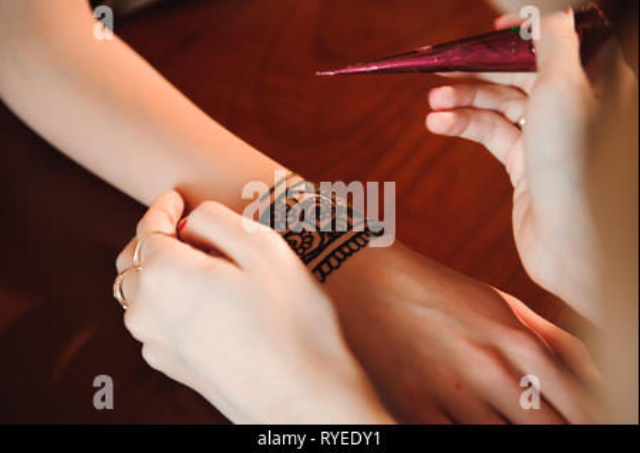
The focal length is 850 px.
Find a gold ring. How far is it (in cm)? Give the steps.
Pixel: (120, 284)
Opposite edges: (120, 304), (131, 266)
Span in the image = sqrt((131 - 120)^2 + (304 - 266)^2) = 40 px
Actual span: about 1.6 cm
Depth = focal length * actual span / span in the image = 850 * 1.6 / 40 = 34.0 cm
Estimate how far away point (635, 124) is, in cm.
27.4
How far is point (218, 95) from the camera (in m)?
0.434
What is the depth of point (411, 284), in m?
0.352
